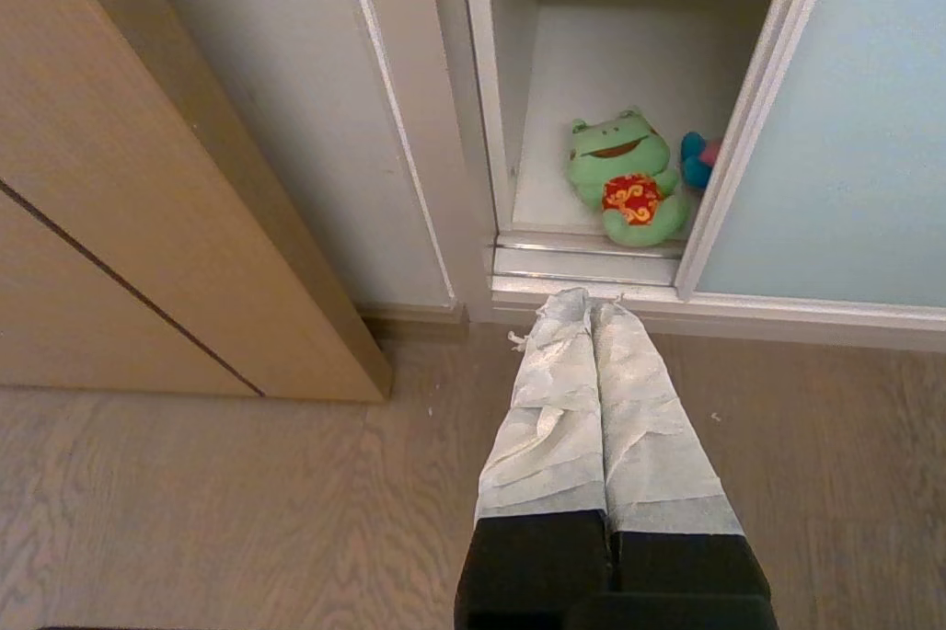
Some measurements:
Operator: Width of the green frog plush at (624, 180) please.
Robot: 12 cm
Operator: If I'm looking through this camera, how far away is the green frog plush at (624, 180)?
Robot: 72 cm
